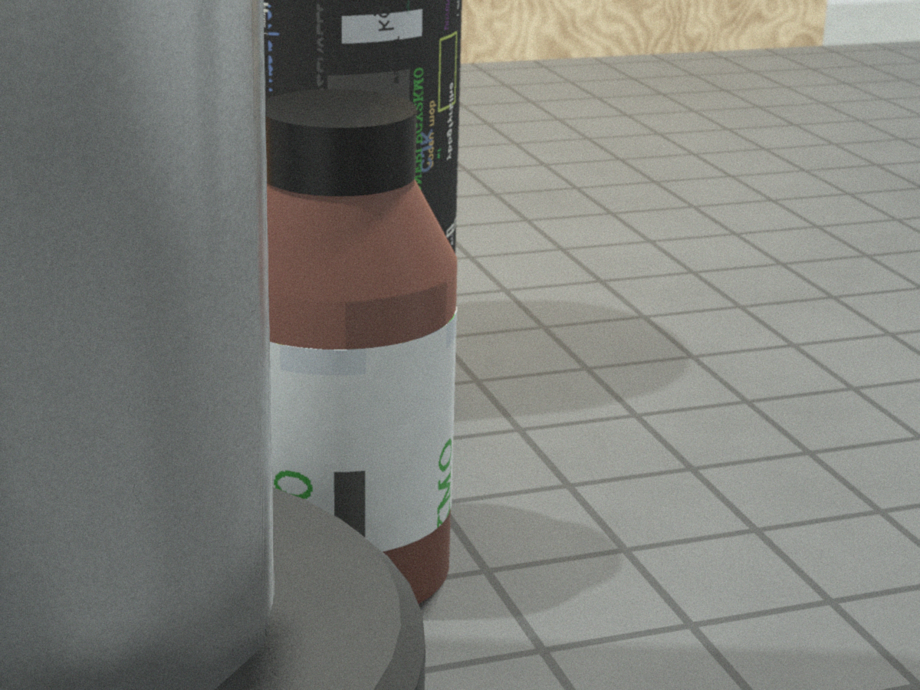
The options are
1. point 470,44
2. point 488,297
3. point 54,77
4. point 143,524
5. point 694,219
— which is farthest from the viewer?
point 470,44

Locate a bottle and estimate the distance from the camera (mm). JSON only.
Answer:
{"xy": [361, 325], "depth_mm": 308}

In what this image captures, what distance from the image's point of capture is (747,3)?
1.03 m

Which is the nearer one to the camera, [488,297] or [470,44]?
[488,297]

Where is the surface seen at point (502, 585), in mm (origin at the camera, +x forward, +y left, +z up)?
(346, -9, -50)

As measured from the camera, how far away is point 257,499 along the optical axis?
0.25m

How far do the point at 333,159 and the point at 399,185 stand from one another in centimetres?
1.5

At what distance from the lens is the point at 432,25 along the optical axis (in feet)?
1.28

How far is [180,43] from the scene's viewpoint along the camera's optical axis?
0.21 meters

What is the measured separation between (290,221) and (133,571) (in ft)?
0.32

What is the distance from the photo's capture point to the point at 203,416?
9.04 inches

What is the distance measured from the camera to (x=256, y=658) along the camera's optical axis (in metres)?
0.26

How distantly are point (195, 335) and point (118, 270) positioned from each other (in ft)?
0.05

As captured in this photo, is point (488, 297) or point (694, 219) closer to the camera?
point (488, 297)

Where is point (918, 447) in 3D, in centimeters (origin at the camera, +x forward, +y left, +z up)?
(41.4, -11.4, -2.5)

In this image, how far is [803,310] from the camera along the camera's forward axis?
50.1 cm

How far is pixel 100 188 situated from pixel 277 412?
113mm

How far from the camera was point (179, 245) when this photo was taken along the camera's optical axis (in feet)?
0.71
